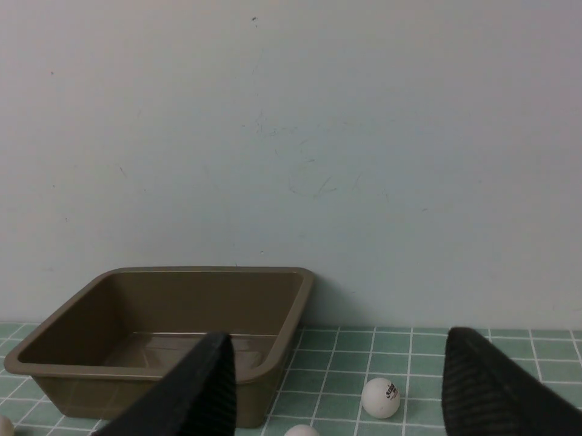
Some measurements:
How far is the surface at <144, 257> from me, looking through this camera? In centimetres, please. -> 76.7 centimetres from the camera.
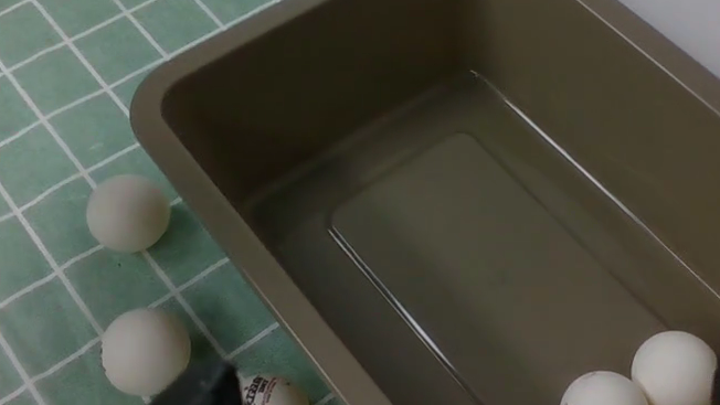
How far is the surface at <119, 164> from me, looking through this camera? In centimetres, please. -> 56.2 centimetres from the camera.
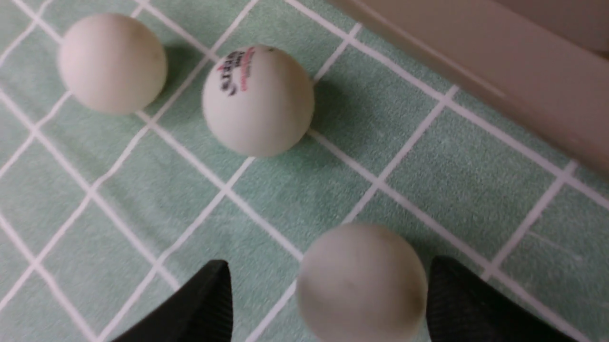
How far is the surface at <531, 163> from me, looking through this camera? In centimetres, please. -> 15.5 centimetres from the camera.
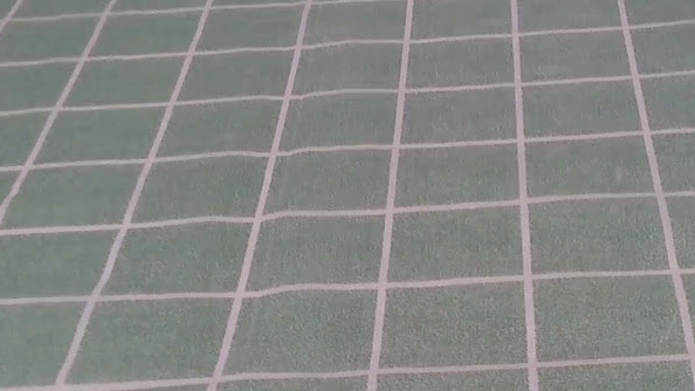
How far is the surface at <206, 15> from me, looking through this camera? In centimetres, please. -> 51.5 centimetres from the camera.
